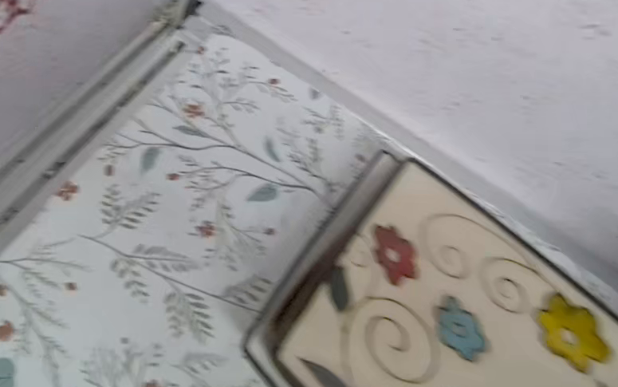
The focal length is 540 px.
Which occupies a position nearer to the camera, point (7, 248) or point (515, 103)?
point (7, 248)

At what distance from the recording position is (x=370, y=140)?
499mm

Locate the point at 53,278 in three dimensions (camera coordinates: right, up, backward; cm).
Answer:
(-16.4, -5.2, -32.4)

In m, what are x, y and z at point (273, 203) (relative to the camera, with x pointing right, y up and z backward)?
(-0.031, -0.006, -0.422)

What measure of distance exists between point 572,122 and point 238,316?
0.325m

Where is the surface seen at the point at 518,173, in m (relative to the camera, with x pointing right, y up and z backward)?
(0.187, 0.022, -0.554)

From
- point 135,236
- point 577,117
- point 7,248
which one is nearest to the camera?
point 7,248

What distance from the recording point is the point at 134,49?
1.568 ft

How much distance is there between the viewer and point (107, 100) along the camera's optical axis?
42.4 centimetres

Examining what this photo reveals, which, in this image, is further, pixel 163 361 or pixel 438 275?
pixel 438 275

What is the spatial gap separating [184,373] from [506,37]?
35.4cm

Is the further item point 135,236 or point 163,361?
point 135,236

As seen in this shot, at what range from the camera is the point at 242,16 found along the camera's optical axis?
55.7 centimetres

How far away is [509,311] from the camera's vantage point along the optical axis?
39.7 centimetres

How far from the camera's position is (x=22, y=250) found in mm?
324

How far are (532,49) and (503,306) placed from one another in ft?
0.659

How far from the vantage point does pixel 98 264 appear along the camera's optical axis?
0.341 m

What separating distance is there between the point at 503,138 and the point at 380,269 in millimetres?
229

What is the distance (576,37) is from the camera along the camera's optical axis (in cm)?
45.5

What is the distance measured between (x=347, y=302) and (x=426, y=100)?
258mm

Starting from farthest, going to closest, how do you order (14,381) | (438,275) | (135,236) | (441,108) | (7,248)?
1. (441,108)
2. (438,275)
3. (135,236)
4. (7,248)
5. (14,381)

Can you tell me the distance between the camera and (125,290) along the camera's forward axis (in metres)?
0.341

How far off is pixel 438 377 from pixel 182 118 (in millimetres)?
247
